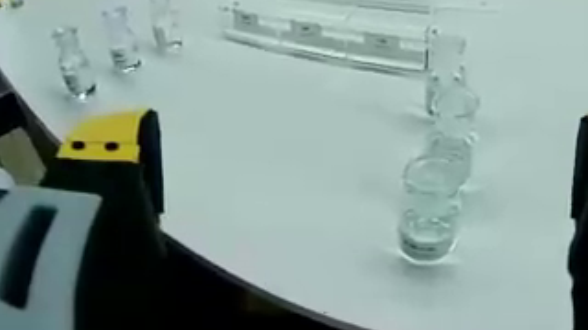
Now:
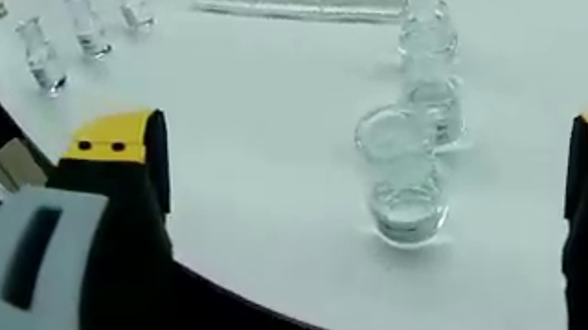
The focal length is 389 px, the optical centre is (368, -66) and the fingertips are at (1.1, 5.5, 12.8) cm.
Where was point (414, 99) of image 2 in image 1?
[436, 149]
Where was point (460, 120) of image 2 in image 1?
[471, 167]
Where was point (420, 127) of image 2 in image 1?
[453, 171]
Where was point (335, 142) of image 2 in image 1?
[363, 177]
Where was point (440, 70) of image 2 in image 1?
[461, 128]
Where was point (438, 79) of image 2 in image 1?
[457, 135]
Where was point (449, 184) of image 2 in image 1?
[461, 217]
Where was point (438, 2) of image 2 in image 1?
[458, 67]
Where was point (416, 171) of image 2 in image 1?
[438, 204]
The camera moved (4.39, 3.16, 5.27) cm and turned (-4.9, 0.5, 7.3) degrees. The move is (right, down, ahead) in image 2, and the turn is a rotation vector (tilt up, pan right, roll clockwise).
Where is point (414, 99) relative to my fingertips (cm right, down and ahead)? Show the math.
Same point in image 1: (436, 149)
Lens distortion: too large to triangulate
Depth ≈ 24.2 cm
Right of the camera ≈ 3.0 cm
Down from the camera ≈ 11.1 cm
Offset = (right, down, depth) - fingertips = (3.0, 11.1, 24.2) - (1.1, 5.5, 12.8) = (1.9, 5.6, 11.4) cm
Would closing now pinch that exact spot? no
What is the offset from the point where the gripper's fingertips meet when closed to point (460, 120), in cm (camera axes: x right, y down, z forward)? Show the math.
Same point in image 1: (471, 167)
Lens distortion: too large to triangulate
Depth ≈ 24.7 cm
Right of the camera ≈ 6.5 cm
Down from the camera ≈ 13.2 cm
Offset = (right, down, depth) - fingertips = (6.5, 13.2, 24.7) - (1.1, 5.5, 12.8) = (5.4, 7.7, 11.9) cm
Would closing now pinch that exact spot? no
